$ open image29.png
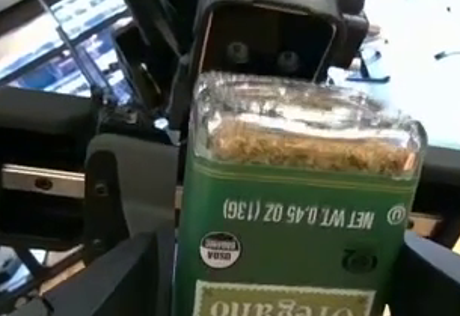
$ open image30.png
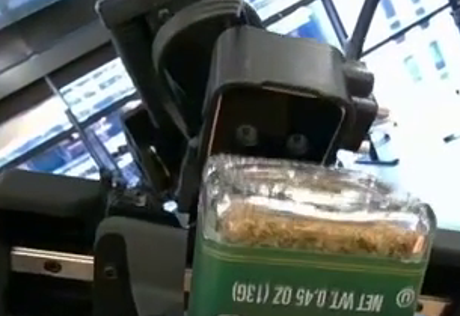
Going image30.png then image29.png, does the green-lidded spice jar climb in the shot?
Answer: yes
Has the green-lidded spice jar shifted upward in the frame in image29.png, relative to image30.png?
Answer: yes
